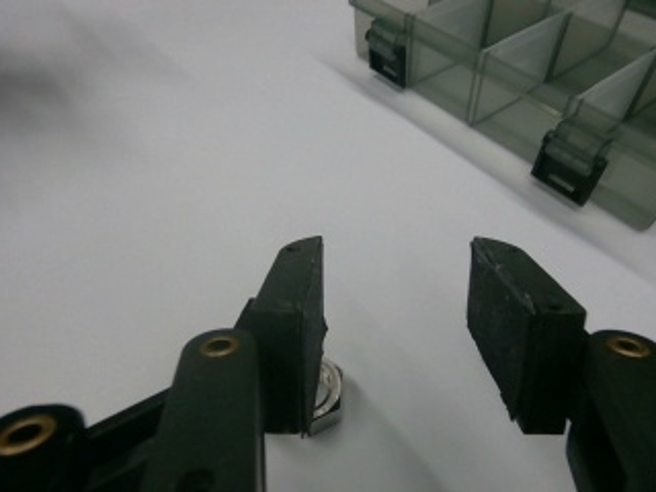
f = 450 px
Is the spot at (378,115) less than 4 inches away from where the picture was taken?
no
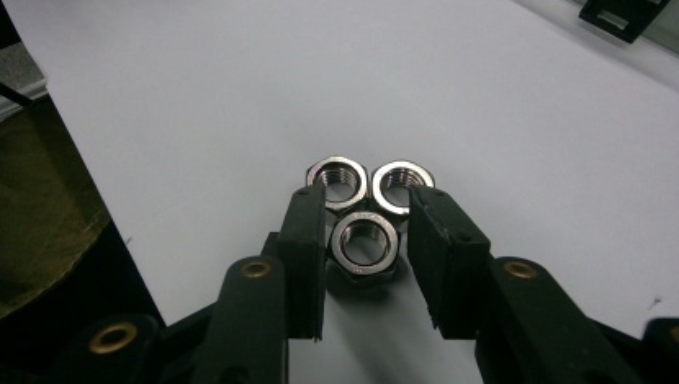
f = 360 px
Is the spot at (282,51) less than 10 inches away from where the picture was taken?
yes
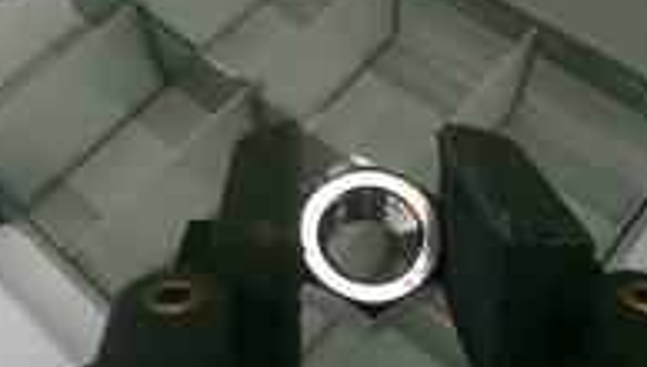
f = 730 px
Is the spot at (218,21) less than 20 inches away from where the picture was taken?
yes
